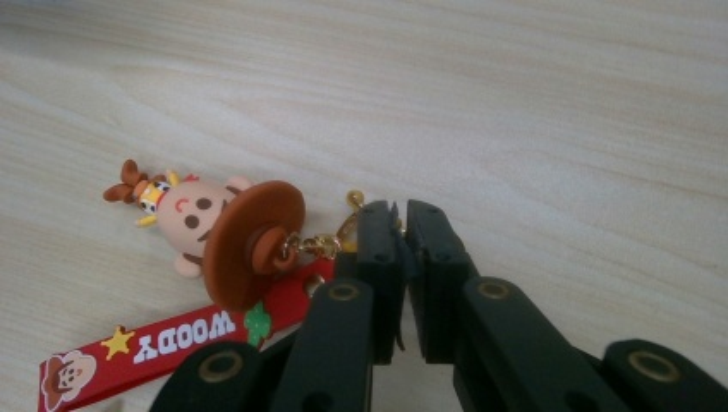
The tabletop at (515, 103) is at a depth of 4.9 inches.
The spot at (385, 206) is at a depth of 4.6 inches.
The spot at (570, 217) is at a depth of 4.6 inches.
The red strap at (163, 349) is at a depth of 4.7 inches.
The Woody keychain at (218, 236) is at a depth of 3.7 inches.
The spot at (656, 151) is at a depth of 4.6 inches.
